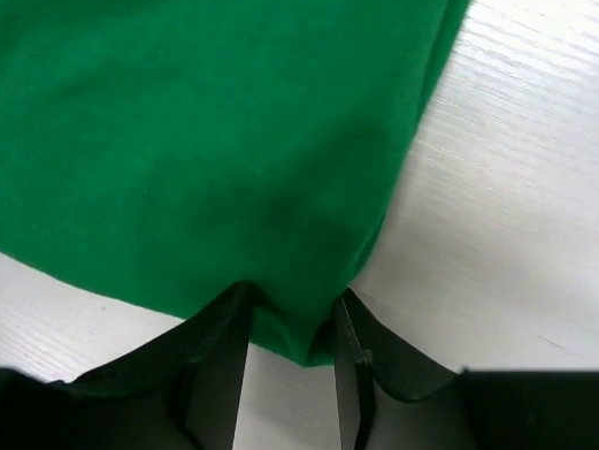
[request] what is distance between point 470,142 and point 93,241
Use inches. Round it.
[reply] 5 in
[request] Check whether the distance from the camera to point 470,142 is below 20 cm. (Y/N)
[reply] Y
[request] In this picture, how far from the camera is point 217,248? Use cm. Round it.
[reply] 15 cm
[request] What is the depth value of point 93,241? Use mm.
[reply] 162 mm
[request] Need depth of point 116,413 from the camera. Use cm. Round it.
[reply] 5 cm
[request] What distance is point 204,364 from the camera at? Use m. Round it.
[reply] 0.09 m
